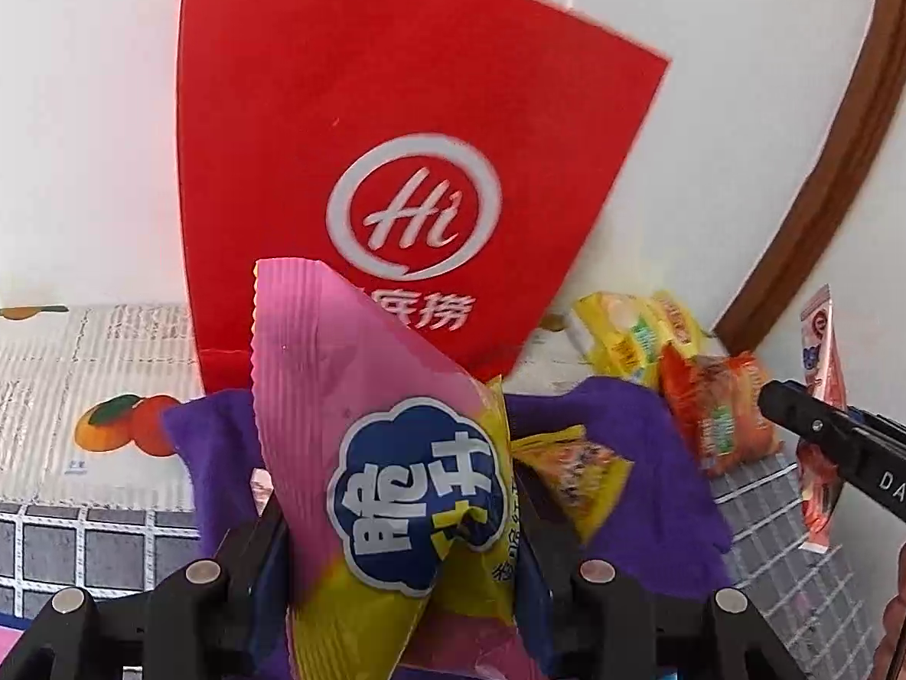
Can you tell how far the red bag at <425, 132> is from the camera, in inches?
It's 7.3 inches away.
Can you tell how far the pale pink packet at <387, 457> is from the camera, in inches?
It's 3.3 inches away.
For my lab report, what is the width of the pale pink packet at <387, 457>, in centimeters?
I'd say 4.7 centimeters.
